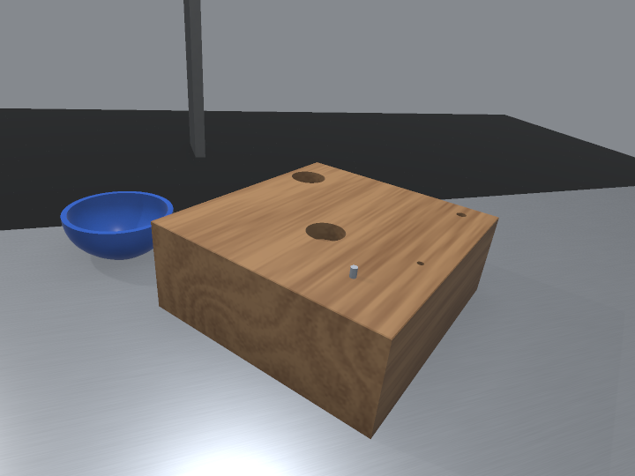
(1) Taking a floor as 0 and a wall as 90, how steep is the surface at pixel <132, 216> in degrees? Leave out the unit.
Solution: 56
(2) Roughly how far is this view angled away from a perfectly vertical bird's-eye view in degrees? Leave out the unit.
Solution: 63
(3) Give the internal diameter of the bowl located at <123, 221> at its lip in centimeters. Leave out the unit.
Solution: 8
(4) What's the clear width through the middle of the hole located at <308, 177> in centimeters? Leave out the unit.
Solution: 3
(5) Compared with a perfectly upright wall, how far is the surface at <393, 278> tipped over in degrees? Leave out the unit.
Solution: 90
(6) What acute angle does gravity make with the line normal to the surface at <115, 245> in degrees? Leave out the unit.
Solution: 77
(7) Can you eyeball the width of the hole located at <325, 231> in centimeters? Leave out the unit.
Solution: 3
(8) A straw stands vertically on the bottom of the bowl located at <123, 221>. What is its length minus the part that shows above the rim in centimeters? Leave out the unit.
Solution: 3
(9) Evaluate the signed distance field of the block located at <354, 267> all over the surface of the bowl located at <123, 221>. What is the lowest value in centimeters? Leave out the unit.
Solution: 4
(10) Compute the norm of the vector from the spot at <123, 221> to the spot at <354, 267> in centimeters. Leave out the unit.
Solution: 25
